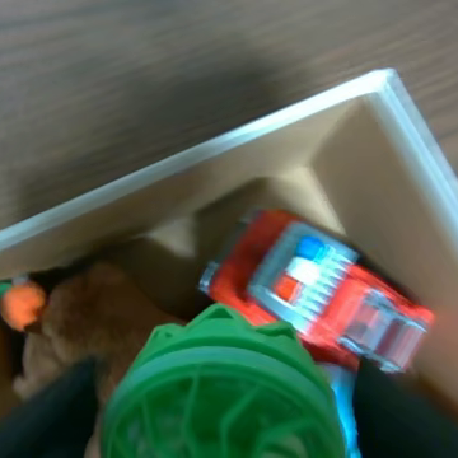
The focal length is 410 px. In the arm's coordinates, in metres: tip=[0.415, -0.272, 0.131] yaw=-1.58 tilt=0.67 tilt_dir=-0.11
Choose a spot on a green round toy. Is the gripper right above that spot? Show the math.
Green round toy: at (224, 396)
Going straight down, the gripper lands at: (214, 375)
Gap right in the picture ~ 0.000 m
Gap up in the picture ~ 0.000 m
Picture right, in the arm's axes = (cos(yaw), sin(yaw)) = (cos(-1.58), sin(-1.58)) = (-0.009, -1.000)
Picture up, in the arm's axes = (-sin(yaw), cos(yaw)) = (1.000, -0.009)
Move = gap right * picture right + gap up * picture up = 0.000 * (-0.009, -1.000) + 0.000 * (1.000, -0.009) = (0.000, 0.000) m
New position = tip + move = (0.415, -0.272) + (0.000, 0.000) = (0.415, -0.272) m
Distance to move = sqrt(0.000**2 + 0.000**2) = 0.000 m
Lined up (within 0.02 m)? 0.000 < 0.02, so yes
